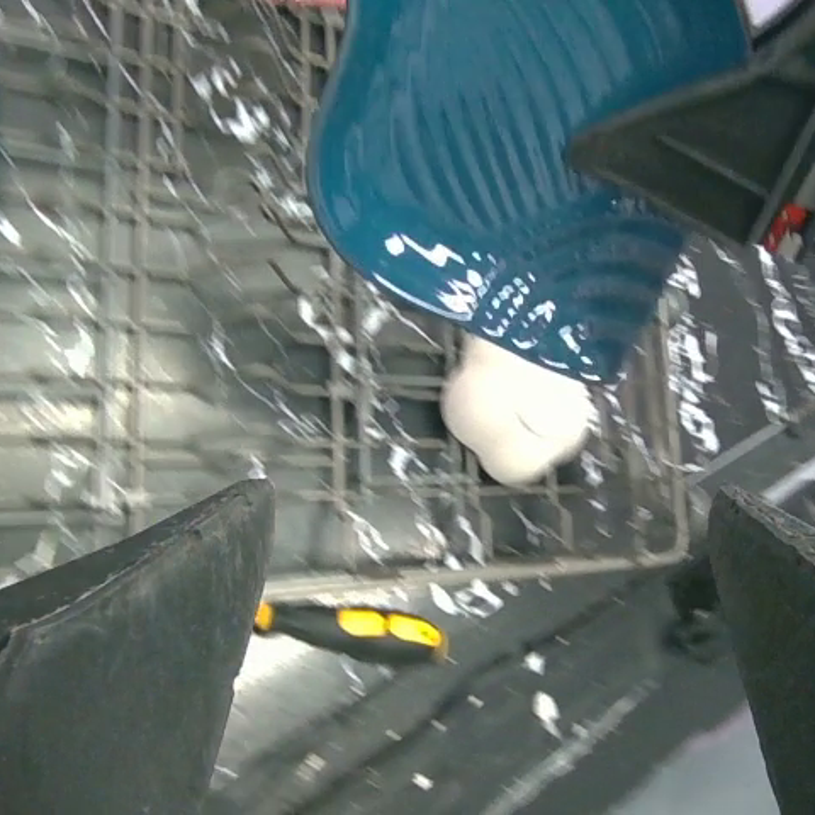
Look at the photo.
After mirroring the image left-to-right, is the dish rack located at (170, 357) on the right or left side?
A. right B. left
A.
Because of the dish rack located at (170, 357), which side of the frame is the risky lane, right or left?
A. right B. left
B.
